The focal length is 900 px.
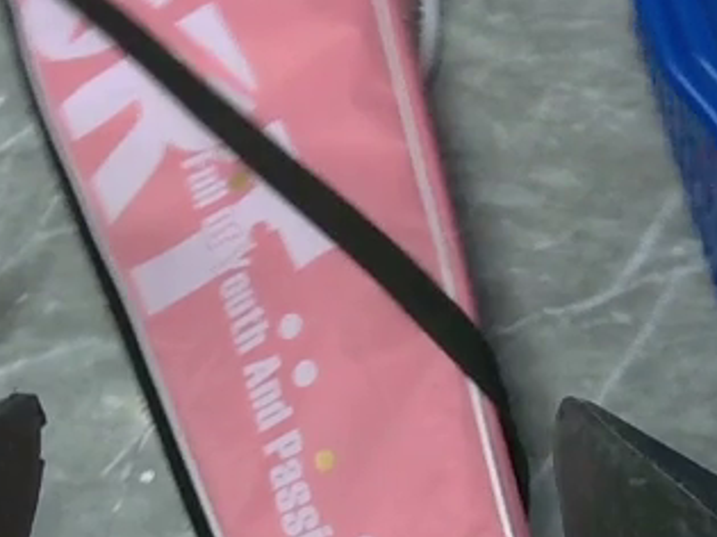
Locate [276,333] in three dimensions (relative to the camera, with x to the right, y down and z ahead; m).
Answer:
(-0.036, 0.029, 0.395)

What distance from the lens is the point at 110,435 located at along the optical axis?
43.1 centimetres

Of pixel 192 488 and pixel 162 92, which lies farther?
pixel 162 92

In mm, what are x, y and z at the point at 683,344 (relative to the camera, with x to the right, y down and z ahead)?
(140, 33, 388)

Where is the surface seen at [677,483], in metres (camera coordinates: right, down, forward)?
(0.037, 0.025, 0.104)

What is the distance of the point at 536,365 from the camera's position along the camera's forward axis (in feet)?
1.308

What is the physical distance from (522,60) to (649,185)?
0.311ft

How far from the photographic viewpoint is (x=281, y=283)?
0.404 m

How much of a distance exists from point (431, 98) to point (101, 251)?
0.185m

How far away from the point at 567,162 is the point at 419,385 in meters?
0.143

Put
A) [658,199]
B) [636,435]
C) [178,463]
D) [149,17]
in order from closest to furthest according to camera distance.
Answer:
[636,435] → [178,463] → [658,199] → [149,17]

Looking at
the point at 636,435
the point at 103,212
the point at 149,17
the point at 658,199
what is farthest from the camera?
the point at 149,17

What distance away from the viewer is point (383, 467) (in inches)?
13.96

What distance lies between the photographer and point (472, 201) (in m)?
0.438

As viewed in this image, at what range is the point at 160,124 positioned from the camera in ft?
1.526

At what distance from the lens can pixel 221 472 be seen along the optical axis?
37.9cm

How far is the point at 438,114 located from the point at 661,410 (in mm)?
183

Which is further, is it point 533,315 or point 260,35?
point 260,35

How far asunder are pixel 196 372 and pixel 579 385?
17.0 centimetres

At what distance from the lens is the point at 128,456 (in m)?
0.425

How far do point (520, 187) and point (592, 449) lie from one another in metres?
0.315

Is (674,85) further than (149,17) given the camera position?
No

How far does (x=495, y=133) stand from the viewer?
0.450m
